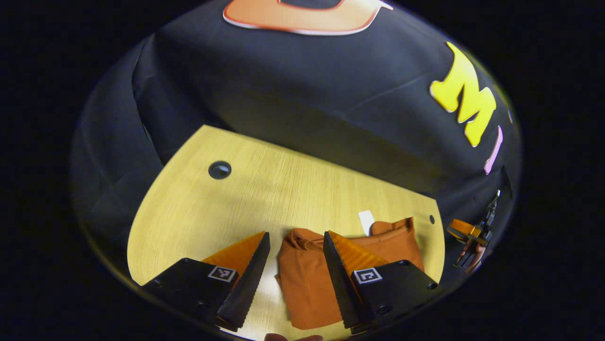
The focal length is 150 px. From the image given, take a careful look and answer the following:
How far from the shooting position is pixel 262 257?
4.38 inches

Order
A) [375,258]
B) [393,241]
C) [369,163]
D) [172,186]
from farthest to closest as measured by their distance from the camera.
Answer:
[369,163], [393,241], [172,186], [375,258]

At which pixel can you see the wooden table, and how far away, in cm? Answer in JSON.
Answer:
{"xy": [189, 213], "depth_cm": 22.7}

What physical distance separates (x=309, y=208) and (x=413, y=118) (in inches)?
13.95

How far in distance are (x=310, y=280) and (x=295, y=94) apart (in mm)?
413

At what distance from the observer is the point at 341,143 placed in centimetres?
38.0

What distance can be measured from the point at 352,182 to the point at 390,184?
7.39 inches

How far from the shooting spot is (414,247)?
31.8cm

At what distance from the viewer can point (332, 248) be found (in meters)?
0.110

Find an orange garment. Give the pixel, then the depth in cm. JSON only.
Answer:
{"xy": [302, 279], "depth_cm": 20.5}

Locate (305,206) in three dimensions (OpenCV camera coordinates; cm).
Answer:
(1.0, 8.3, 32.9)

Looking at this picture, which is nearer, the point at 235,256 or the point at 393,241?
the point at 235,256

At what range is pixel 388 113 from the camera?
10.93 inches

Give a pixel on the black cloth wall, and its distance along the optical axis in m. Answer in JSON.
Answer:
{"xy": [307, 94], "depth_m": 0.274}

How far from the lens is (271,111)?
32.2cm

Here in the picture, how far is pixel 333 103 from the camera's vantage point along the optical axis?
0.282 m

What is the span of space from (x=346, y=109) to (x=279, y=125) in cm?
16.9

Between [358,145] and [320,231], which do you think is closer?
[320,231]

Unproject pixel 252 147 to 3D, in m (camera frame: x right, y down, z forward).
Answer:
(-0.136, -0.081, 0.398)

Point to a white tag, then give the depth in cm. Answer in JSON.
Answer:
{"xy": [366, 221], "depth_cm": 34.7}

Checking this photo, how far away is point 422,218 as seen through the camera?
0.447 m
